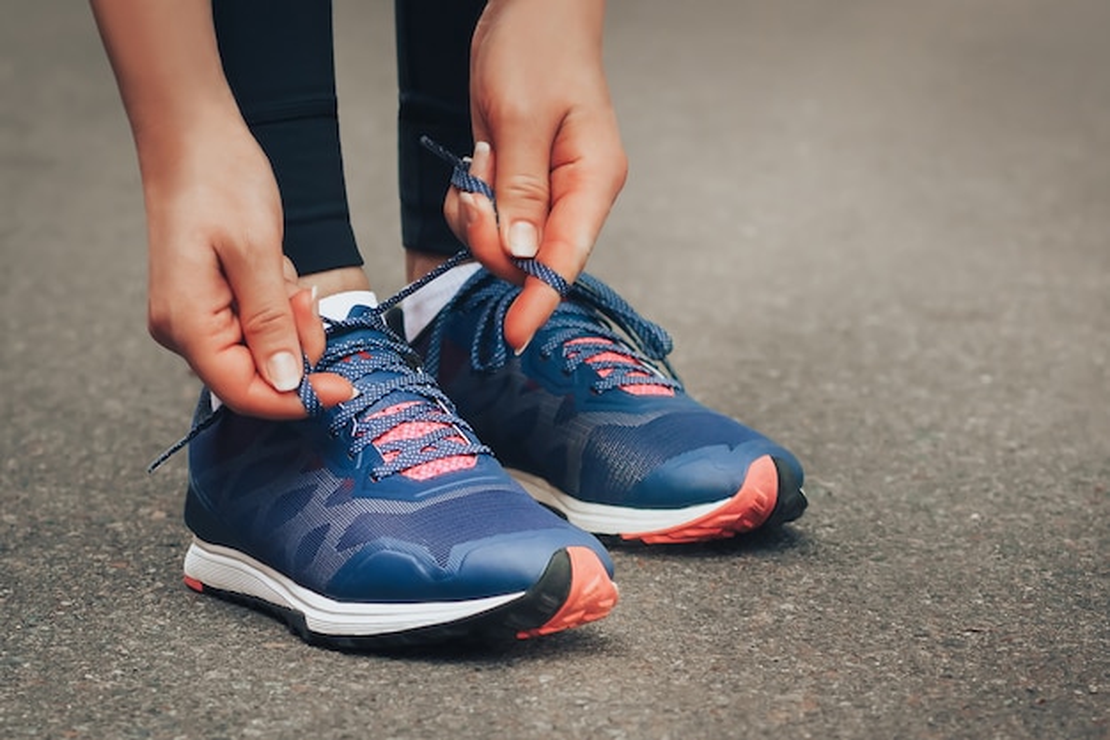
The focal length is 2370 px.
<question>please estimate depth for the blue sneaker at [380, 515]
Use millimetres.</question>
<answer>985 mm</answer>
